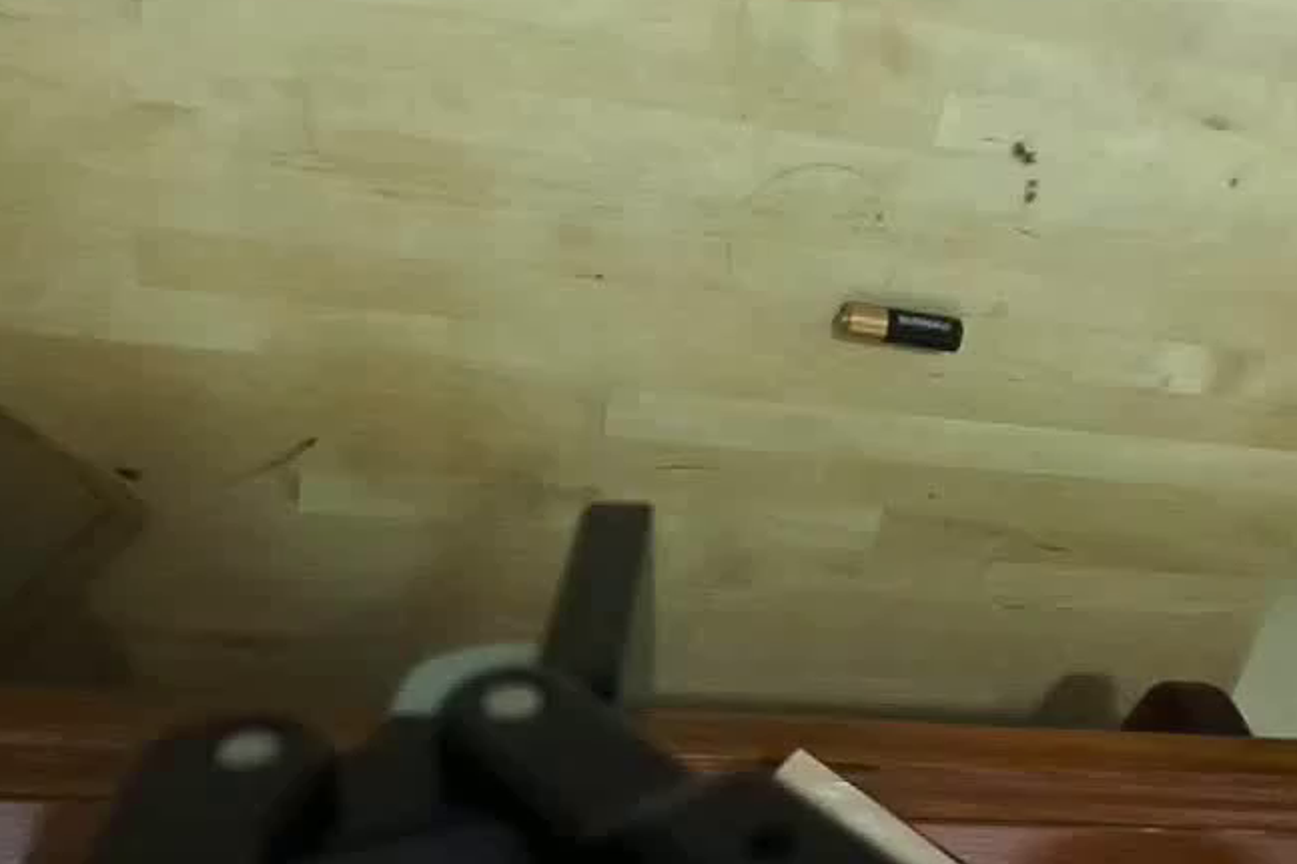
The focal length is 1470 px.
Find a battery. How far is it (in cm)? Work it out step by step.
Location: (899, 323)
Endpoints: (832, 317), (965, 335)
Apparent size = √((965 - 832)² + (335 - 317)²) = 134 px
True size ≈ 5.5 cm
Distance = focal length × true size / apparent size = 1470 × 5.5 / 134 = 60.3 cm
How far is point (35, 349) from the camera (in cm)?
54.0
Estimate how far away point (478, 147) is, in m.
0.527
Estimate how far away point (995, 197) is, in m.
0.572
